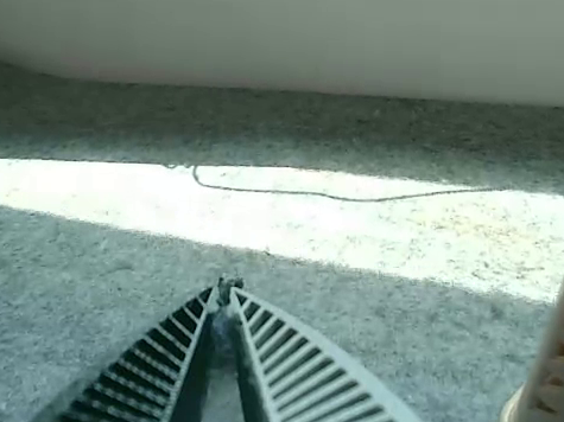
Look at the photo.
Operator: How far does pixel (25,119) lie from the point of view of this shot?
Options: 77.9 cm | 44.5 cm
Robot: 44.5 cm
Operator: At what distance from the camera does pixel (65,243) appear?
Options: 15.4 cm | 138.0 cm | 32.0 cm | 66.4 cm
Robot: 32.0 cm
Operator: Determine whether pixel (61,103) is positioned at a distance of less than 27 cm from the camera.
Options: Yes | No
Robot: No
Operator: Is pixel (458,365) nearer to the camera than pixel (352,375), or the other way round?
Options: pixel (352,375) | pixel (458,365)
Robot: pixel (352,375)
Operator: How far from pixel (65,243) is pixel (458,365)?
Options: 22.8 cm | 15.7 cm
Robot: 22.8 cm
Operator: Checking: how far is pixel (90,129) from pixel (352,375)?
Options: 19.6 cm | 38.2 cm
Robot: 38.2 cm
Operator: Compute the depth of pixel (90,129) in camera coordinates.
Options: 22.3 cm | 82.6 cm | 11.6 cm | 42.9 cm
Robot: 42.9 cm
